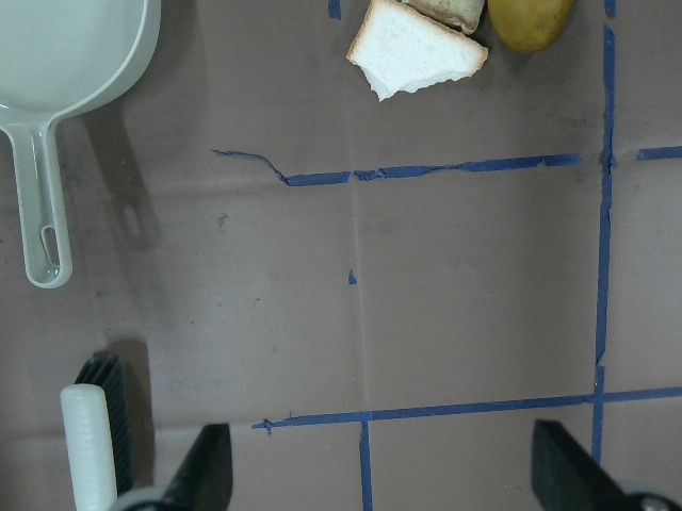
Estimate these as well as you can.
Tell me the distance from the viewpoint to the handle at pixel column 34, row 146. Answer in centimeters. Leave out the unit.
38.3

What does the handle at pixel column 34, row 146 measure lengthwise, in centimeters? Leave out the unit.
13.0

